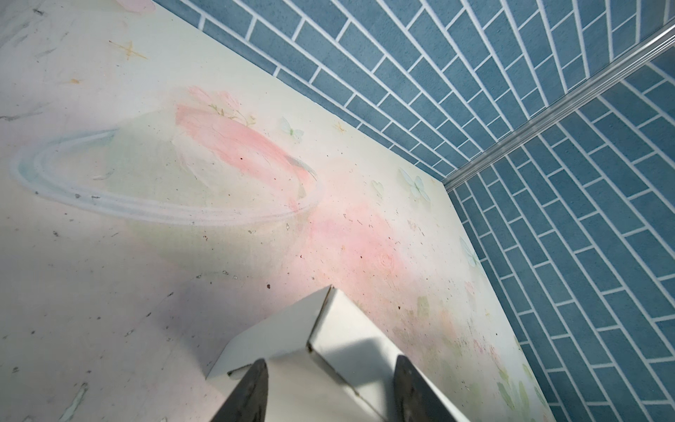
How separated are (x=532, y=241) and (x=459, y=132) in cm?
33.6

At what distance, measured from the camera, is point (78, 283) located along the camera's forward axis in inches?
5.89

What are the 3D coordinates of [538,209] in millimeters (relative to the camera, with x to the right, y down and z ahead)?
(567, -53, 637)

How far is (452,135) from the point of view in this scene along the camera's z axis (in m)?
0.66

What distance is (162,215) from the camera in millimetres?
198

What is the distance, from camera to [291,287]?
9.59 inches

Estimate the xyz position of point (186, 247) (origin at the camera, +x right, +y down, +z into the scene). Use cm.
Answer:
(-11.9, 1.3, 19.9)

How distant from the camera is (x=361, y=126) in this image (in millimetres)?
576

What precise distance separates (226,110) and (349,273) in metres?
0.25

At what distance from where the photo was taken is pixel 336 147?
1.432ft

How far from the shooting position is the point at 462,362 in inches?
14.87

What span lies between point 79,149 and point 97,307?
0.12 metres

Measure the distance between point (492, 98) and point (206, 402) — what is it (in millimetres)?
760

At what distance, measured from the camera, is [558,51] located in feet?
1.67

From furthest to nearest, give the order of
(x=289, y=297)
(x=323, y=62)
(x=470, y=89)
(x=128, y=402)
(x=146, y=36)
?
(x=470, y=89), (x=323, y=62), (x=146, y=36), (x=289, y=297), (x=128, y=402)

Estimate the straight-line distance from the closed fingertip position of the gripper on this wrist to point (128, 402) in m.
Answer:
0.13

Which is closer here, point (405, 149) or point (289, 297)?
point (289, 297)

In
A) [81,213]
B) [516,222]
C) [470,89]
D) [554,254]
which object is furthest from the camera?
[516,222]

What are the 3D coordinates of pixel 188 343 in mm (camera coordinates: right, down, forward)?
(-101, 75, 171)

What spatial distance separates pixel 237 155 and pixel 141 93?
0.333 feet

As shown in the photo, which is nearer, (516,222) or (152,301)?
(152,301)

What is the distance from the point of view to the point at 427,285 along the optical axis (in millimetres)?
418

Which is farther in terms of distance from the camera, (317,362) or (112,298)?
(112,298)

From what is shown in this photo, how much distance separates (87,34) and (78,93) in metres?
0.08

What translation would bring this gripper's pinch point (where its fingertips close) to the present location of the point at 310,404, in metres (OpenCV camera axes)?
(-0.007, 0.020, 0.009)

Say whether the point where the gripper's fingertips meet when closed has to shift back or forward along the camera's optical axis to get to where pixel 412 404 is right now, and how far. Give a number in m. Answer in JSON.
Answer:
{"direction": "back", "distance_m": 0.022}

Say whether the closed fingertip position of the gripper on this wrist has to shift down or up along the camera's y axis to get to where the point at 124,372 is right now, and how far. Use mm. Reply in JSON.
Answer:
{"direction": "down", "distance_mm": 30}
